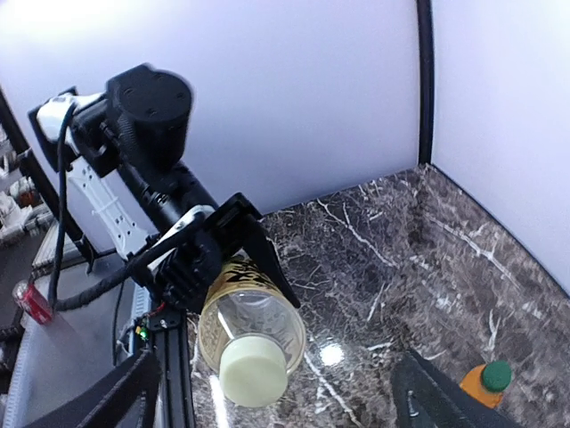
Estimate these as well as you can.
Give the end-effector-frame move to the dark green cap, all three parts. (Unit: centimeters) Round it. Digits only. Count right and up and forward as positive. (25, -19, 9)
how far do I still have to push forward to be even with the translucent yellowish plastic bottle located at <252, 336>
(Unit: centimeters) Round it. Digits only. 3
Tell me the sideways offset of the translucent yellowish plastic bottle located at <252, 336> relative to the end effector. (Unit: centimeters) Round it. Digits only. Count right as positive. -1
